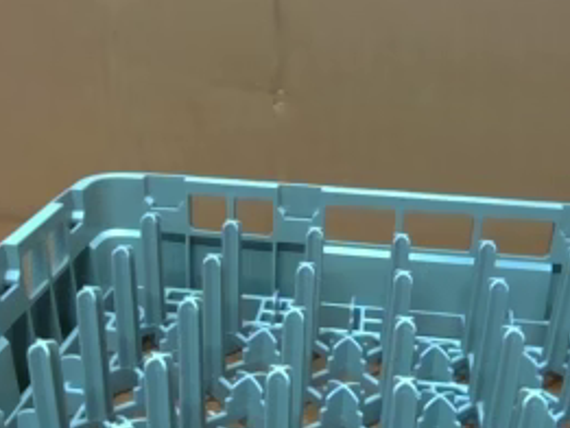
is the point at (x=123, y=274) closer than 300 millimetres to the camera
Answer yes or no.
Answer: No
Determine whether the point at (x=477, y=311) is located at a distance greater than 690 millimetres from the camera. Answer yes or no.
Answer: No
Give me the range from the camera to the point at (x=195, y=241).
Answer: ~495 millimetres
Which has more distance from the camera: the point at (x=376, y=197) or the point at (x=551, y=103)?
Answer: The point at (x=551, y=103)
